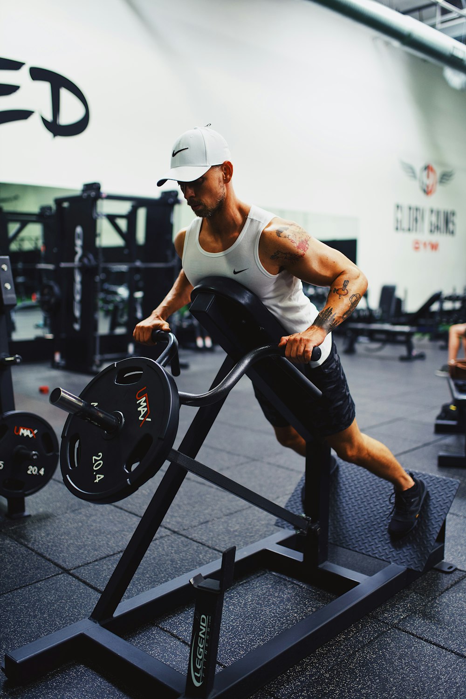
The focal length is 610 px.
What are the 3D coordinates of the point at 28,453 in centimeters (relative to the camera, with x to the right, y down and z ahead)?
(-81, 41, 240)

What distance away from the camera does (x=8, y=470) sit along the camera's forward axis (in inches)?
94.3

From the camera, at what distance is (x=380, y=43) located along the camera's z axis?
983 cm

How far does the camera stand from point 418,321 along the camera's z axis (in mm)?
9469

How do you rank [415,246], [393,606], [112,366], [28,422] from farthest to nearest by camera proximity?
[415,246] → [28,422] → [393,606] → [112,366]

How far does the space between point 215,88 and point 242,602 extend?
22.8ft

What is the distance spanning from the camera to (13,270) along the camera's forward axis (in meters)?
6.61

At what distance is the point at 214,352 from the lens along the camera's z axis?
7.47 metres

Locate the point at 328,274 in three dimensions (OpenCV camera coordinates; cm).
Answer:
(27, -21, 172)

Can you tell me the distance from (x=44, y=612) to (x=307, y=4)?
29.2ft

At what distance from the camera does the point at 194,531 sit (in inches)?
96.4

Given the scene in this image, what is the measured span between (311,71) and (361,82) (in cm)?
121

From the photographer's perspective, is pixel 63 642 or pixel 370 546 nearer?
pixel 63 642

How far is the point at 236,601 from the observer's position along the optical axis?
194cm

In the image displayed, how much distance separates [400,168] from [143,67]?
17.3ft

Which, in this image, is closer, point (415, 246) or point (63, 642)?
point (63, 642)

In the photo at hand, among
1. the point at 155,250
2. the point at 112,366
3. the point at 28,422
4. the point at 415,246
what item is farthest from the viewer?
the point at 415,246

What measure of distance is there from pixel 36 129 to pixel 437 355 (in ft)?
18.0

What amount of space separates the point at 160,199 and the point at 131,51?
211 cm

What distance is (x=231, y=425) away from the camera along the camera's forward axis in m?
4.19

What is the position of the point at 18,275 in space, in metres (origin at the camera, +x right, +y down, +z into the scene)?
(-2.35, -0.81, 6.68)

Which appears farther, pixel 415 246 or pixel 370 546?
pixel 415 246

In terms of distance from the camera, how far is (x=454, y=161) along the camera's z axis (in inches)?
469
